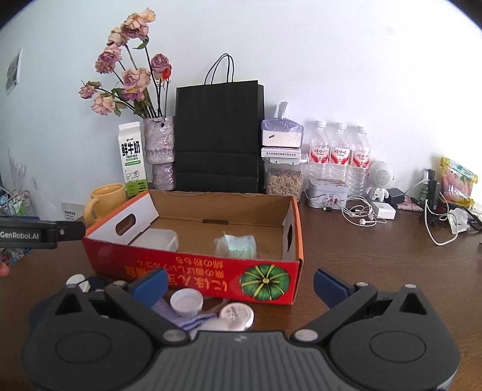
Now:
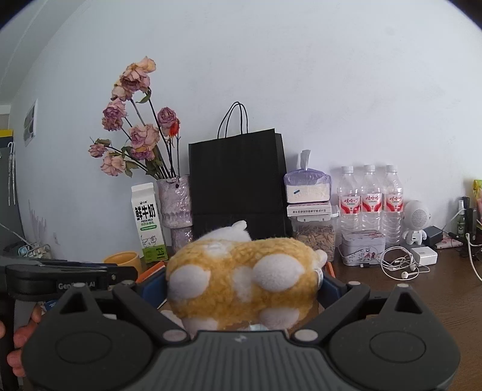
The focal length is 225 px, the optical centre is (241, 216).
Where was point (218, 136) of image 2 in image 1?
[205, 82]
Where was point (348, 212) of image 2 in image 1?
[317, 161]
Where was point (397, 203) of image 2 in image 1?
[363, 160]
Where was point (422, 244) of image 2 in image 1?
[384, 201]
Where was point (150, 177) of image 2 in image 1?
[137, 116]
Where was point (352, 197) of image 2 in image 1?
[322, 148]
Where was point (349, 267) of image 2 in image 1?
[313, 209]
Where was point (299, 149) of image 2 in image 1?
[278, 101]
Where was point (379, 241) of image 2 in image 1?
[342, 189]
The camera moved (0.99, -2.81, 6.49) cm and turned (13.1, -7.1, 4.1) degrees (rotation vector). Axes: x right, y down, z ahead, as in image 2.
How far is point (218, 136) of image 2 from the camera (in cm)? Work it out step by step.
Match in image 1: (205, 82)
Lens distortion: too large to triangulate
Estimated depth ≈ 65.3 cm
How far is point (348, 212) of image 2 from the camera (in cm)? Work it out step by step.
Match in image 1: (317, 161)
Lens distortion: too large to triangulate
Estimated depth ≈ 52.8 cm
